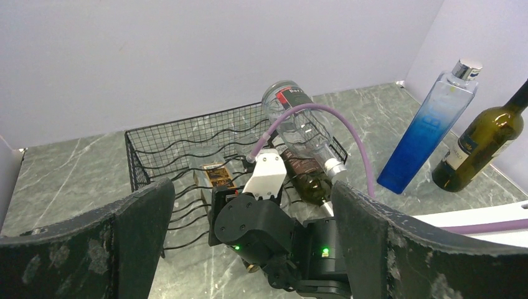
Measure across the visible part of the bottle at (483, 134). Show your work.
Actual size ≈ 7.6 cm
Endpoints: (472, 122), (500, 152)
Size in pixels = √((500 − 472)² + (152 − 122)²) = 41 px
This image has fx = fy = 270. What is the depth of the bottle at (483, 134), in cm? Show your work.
Distance = focal length × actual size / size in pixels = 270 × 7.6 / 41 = 50.0 cm
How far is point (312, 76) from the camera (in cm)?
80.5
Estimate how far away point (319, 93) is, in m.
0.864
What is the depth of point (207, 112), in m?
0.769
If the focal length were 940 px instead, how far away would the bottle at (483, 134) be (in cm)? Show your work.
Distance = focal length × actual size / size in pixels = 940 × 7.6 / 41 = 174.2 cm
